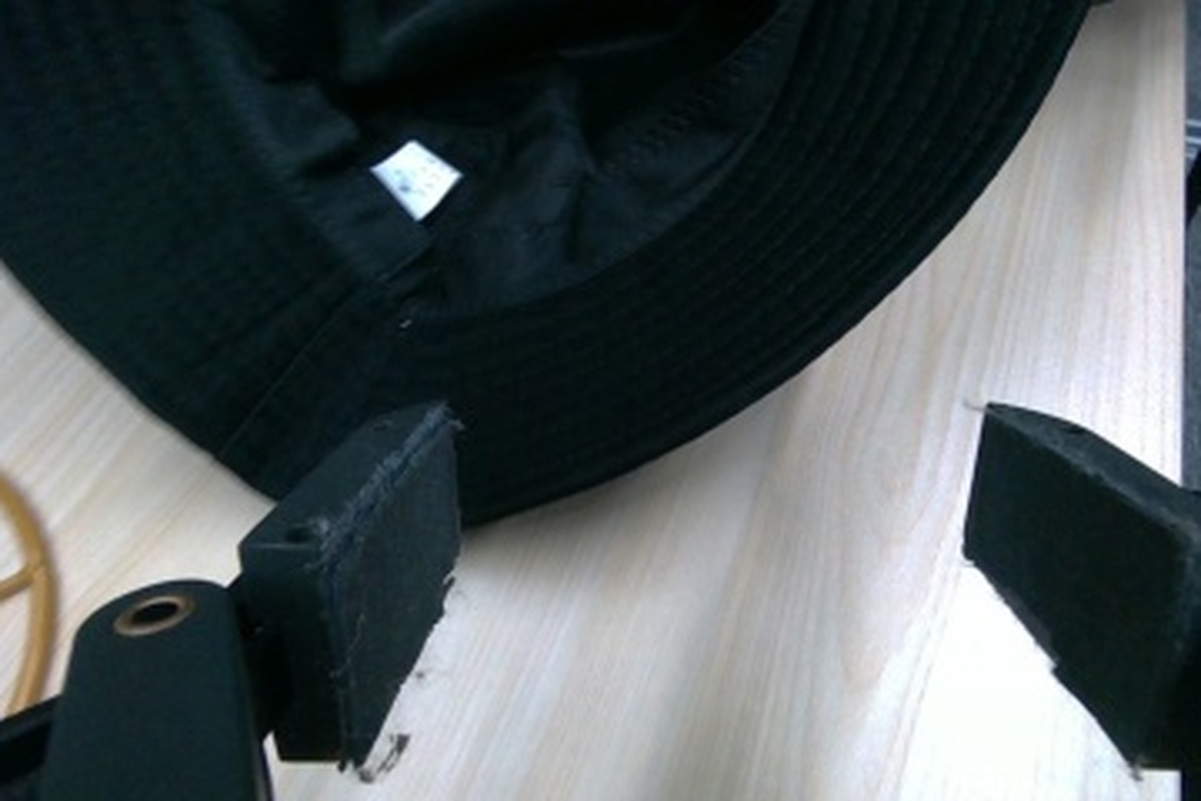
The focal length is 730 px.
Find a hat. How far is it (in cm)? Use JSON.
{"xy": [545, 211], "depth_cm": 22.5}
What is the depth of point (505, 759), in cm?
17.0
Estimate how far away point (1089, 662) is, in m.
0.077
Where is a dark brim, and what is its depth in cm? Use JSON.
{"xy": [141, 208], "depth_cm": 18.7}
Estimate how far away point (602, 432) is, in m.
0.173
